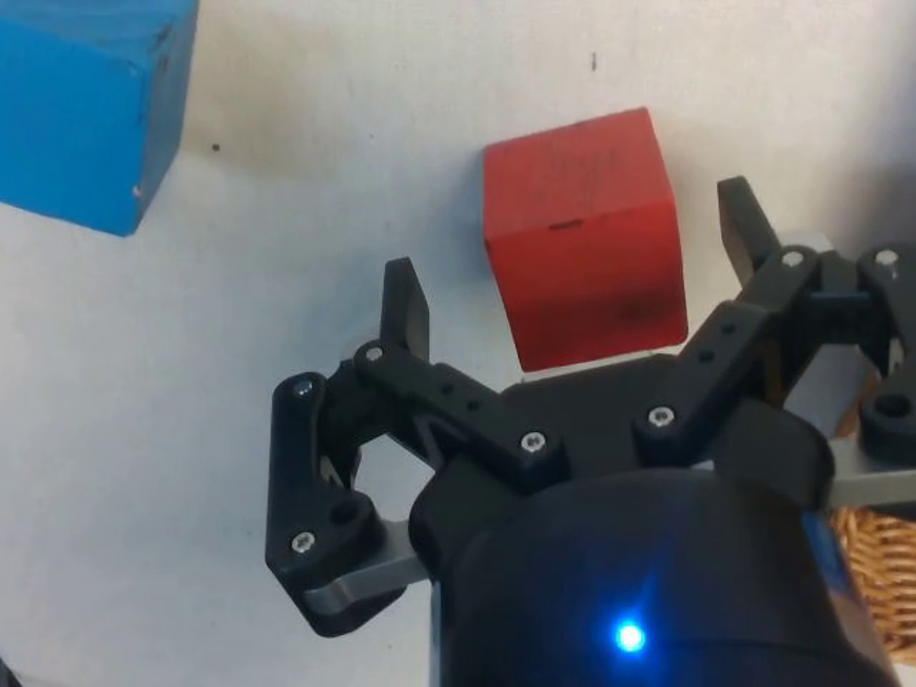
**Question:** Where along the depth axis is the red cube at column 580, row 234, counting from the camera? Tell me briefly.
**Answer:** Approximately 221mm.

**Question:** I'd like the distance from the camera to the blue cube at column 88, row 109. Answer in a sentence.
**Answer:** It's 202mm away.

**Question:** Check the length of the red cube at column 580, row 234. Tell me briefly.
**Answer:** Roughly 68mm.

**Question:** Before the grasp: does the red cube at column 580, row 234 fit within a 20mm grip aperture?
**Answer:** No

